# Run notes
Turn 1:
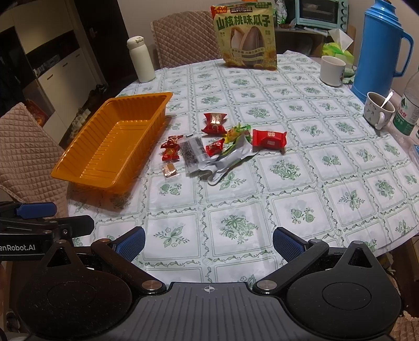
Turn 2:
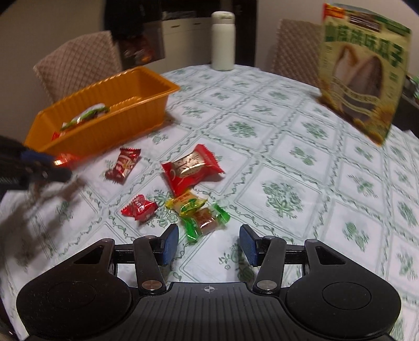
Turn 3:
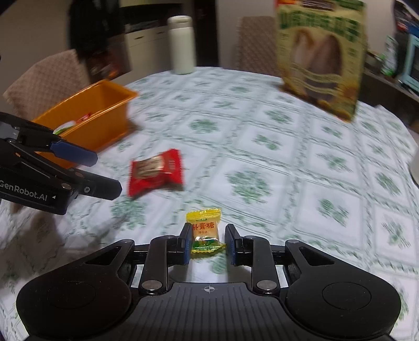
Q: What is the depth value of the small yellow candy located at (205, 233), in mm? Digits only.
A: 145
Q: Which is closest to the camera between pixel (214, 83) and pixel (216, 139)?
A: pixel (216, 139)
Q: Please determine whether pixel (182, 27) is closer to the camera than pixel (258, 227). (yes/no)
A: No.
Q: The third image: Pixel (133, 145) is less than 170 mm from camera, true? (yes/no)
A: No.
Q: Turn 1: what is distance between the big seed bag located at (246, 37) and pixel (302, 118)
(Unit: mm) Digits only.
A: 336
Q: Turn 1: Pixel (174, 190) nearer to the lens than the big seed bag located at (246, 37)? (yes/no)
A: Yes.
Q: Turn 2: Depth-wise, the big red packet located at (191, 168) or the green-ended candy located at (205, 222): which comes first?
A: green-ended candy
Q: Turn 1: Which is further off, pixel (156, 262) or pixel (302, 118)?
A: pixel (302, 118)
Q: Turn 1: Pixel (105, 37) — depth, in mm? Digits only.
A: 2067
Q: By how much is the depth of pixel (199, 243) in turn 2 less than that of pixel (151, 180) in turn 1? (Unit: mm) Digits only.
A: 176
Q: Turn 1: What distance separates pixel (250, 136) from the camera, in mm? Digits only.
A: 373
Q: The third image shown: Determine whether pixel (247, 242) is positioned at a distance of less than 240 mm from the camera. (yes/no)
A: Yes.
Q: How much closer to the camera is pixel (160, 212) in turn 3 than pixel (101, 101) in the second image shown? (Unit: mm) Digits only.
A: 167
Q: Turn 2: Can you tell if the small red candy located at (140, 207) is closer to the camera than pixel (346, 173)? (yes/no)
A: Yes.
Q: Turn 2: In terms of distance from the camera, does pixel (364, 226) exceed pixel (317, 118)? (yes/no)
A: No.
